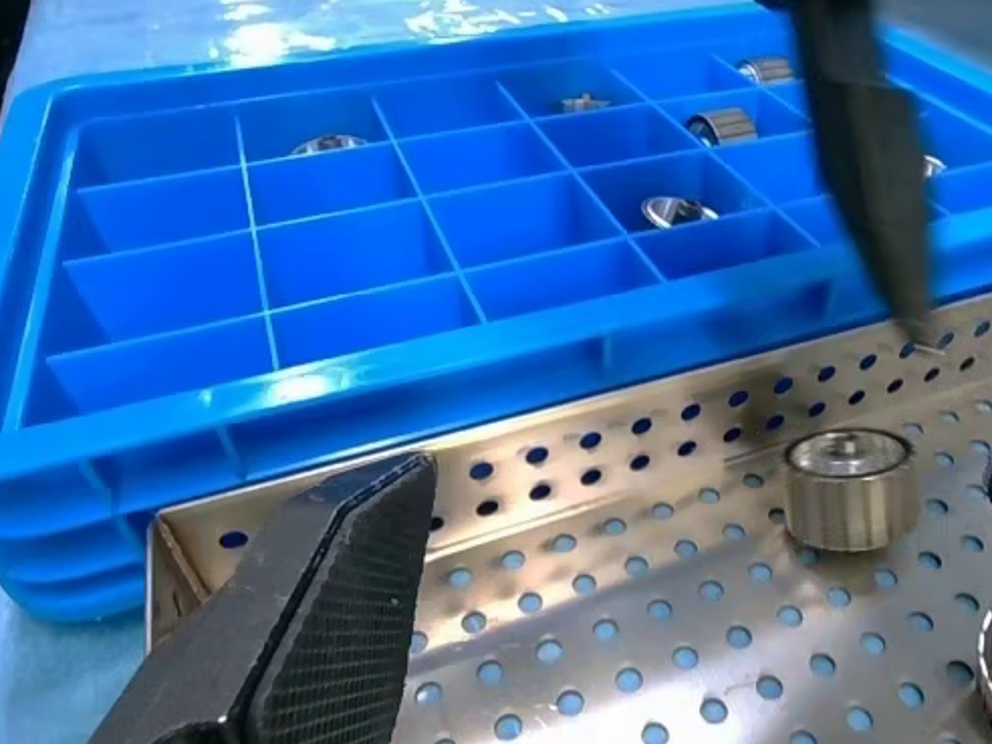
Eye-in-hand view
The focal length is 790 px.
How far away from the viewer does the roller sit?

around 19.8 cm

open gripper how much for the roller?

around 3.3 cm

